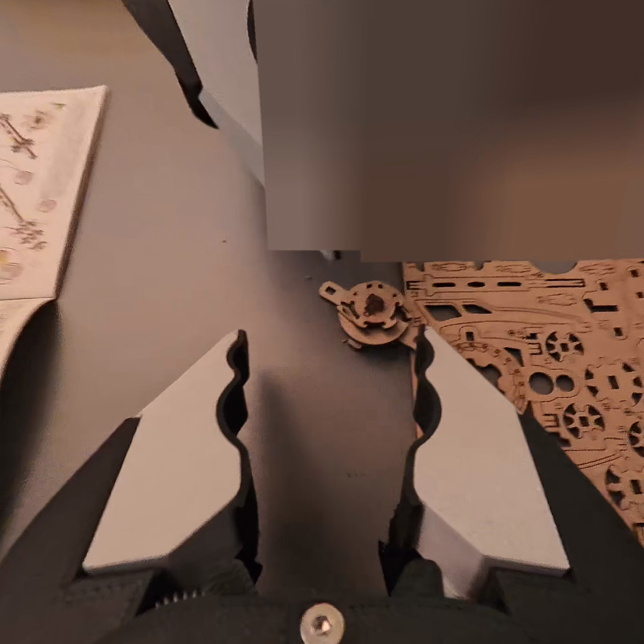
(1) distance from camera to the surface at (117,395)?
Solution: About 0.164 m.
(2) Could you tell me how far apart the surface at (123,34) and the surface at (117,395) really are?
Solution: About 0.265 m.
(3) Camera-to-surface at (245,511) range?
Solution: About 0.069 m.
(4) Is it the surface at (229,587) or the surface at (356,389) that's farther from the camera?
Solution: The surface at (356,389).
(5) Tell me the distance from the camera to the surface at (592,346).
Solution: About 0.163 m.
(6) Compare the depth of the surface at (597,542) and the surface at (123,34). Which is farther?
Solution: The surface at (123,34).
